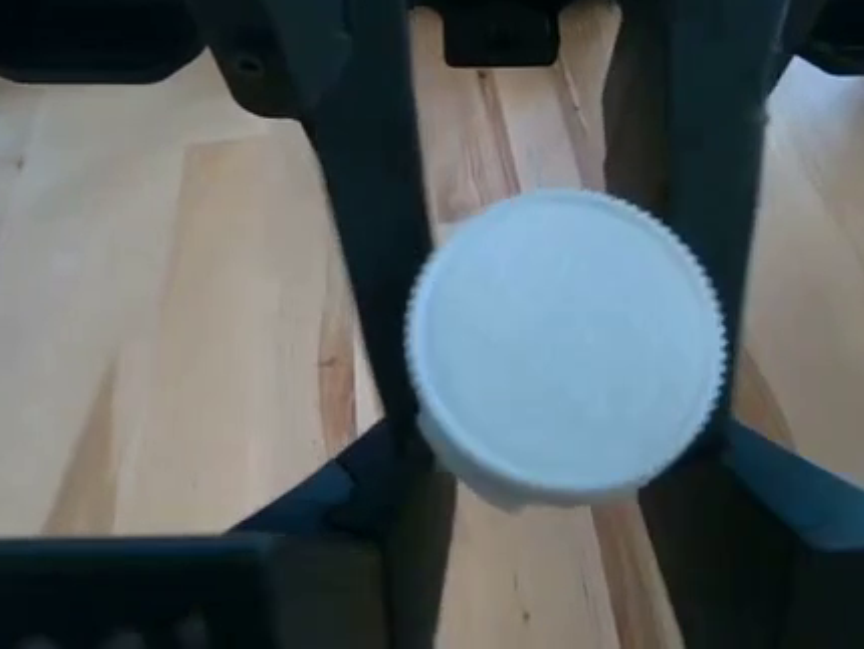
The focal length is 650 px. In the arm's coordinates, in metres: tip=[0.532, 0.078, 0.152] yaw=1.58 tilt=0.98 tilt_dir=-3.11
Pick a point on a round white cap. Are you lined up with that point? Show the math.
Round white cap: pixel (567, 344)
Spot straight below the gripper: (531, 588)
Offset right in the picture ≈ -0.002 m
Offset up in the picture ≈ -0.018 m, after correcting for the viewing angle (in raw pixels, the point is above the landing spot)
Picture right, in the arm's axes = (cos(yaw), sin(yaw)) = (cos(1.58), sin(1.58)) = (-0.009, 1.000)
Picture up, in the arm's axes = (-sin(yaw), cos(yaw)) = (-1.000, -0.009)
Move = offset right × picture right + offset up × picture up = -0.002 × (-0.009, 1.000) + (-0.018) × (-1.000, -0.009) = (0.018, -0.002) m
New position = tip + move = (0.532, 0.078) + (0.018, -0.002) = (0.550, 0.076) m
Distance to move = √(0.018² + (-0.002)²) = 0.018 m
Lined up (within 0.02 m)? 0.018 < 0.02, so yes
